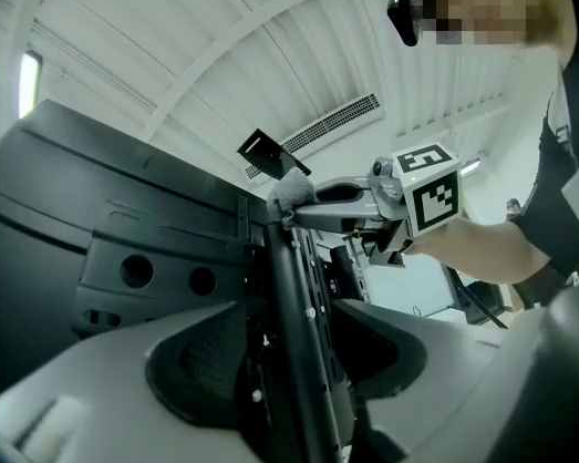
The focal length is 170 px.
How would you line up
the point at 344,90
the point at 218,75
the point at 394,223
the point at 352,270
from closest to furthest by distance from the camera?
1. the point at 394,223
2. the point at 352,270
3. the point at 218,75
4. the point at 344,90

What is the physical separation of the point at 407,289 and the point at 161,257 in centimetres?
386.3

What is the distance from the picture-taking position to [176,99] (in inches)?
36.09

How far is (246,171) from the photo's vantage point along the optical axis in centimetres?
161.6

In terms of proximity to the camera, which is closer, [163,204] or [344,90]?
[163,204]

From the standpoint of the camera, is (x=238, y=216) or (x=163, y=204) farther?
(x=238, y=216)

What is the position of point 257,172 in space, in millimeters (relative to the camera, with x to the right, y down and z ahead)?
(-320, -588, 1582)

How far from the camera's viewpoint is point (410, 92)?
117.3 centimetres

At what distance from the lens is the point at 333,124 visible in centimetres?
123.6

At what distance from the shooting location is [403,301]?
2.841 metres

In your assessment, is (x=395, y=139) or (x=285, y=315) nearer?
(x=285, y=315)

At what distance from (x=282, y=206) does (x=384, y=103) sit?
1.968 metres

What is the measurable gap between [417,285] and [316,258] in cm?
362.8

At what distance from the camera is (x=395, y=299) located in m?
2.934

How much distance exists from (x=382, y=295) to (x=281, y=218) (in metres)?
3.719

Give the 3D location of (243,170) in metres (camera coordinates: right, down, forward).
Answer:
(-0.481, -0.633, 1.624)

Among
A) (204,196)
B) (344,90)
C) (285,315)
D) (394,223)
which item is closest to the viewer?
(394,223)

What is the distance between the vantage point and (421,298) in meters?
2.679

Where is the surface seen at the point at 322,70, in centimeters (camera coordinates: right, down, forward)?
(27.4, -130.8, 101.1)

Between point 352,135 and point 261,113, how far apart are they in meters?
0.856

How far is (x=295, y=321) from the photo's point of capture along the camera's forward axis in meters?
0.185

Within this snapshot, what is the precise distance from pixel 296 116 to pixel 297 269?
1.634 meters

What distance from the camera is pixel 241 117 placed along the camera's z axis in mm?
1305
